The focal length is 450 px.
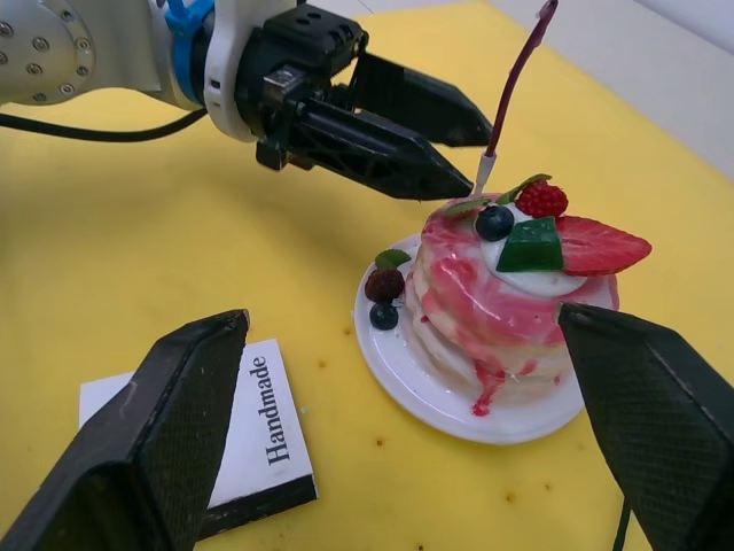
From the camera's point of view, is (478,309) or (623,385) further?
(478,309)

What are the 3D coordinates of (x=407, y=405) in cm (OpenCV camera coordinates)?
(1.8, 5.8, 19.4)

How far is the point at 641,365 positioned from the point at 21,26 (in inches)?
9.39

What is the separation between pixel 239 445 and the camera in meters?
0.179

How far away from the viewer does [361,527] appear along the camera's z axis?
0.172 meters

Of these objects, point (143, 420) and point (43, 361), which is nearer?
point (143, 420)

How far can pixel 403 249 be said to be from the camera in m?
0.245

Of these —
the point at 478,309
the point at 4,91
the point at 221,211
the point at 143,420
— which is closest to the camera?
the point at 143,420

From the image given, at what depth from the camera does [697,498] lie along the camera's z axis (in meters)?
0.062

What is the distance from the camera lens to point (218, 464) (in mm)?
84

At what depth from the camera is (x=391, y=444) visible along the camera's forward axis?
0.193 meters

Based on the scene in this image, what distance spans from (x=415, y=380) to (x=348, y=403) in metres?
0.033

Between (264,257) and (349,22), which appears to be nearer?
(349,22)

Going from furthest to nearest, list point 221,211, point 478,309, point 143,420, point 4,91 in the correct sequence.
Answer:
point 221,211 > point 4,91 > point 478,309 > point 143,420

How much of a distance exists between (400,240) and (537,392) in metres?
0.105

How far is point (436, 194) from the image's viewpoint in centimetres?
18.0

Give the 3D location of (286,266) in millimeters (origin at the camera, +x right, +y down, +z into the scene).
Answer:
(-44, -2, 244)

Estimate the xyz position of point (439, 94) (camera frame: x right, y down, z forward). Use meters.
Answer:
(0.034, -0.083, 0.209)

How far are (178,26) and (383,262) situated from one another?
13.9 centimetres

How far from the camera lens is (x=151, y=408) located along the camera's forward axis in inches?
2.45

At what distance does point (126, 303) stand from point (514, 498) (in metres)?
0.201

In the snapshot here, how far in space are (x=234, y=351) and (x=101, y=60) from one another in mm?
181

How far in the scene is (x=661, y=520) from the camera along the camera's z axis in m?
0.068
